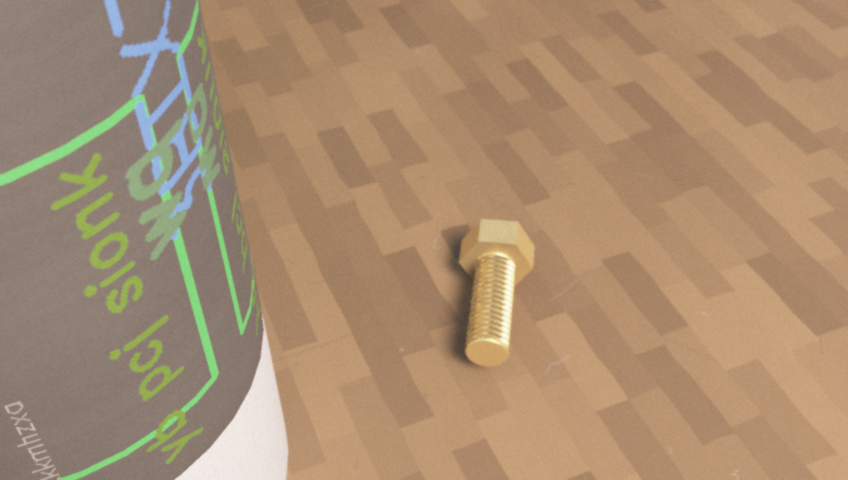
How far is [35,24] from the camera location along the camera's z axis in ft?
0.32

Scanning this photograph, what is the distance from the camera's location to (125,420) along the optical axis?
0.455 feet

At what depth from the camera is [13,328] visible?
0.385ft

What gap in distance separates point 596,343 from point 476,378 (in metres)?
0.03

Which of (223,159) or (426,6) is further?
(426,6)

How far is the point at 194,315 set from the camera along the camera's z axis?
141mm

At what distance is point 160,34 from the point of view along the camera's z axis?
115mm

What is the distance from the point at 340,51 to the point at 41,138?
0.21 meters

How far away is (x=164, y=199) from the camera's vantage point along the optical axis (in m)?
0.12

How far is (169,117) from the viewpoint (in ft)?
0.40

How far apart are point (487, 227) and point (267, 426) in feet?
0.25

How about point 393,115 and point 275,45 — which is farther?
point 275,45

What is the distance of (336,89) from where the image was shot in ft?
0.98

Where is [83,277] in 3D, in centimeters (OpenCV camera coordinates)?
(-4.2, 0.5, 11.9)

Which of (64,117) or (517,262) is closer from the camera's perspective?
(64,117)

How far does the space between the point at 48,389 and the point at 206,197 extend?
1.31 inches

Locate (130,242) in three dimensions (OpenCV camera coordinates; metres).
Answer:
(-0.038, 0.000, 0.122)
